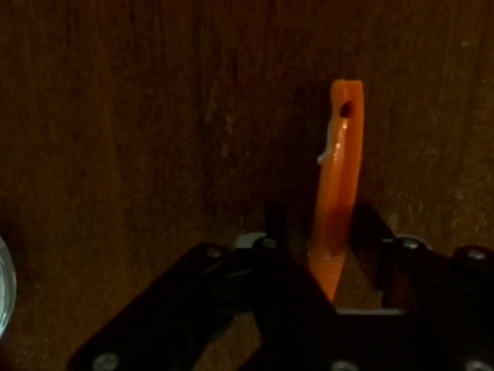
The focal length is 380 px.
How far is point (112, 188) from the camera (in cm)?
16.8
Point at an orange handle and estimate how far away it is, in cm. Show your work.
Pixel: (341, 175)
Edges: (318, 186), (356, 193)
Span in the image = sqrt((356 - 318)^2 + (193 - 186)^2) = 39 px
Actual span: about 1.6 cm
Distance = focal length * actual span / span in the image = 380 * 1.6 / 39 = 15.6 cm
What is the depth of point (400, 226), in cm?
17.6
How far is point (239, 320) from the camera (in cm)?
18.8
